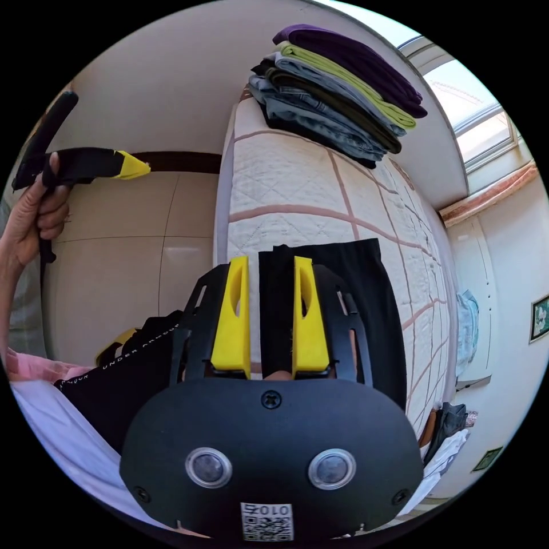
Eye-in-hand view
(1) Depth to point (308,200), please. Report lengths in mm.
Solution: 247 mm
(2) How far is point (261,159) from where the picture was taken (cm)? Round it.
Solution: 25 cm
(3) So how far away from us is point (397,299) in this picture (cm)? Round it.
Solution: 30 cm
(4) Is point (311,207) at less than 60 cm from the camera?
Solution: yes
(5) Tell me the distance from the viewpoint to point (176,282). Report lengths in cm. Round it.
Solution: 75 cm
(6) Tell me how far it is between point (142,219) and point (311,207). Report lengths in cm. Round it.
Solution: 100 cm
